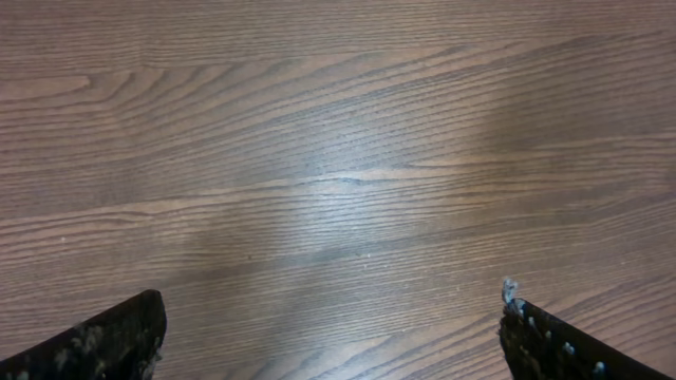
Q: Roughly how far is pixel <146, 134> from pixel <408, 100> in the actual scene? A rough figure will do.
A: I get 256 millimeters.
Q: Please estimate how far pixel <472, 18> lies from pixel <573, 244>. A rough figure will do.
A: I'd say 270 millimeters.
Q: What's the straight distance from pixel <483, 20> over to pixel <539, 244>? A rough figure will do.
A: Approximately 251 millimeters.
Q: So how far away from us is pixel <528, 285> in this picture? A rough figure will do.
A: The depth is 356 millimeters.
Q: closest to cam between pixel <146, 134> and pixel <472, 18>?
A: The closer one is pixel <146, 134>.
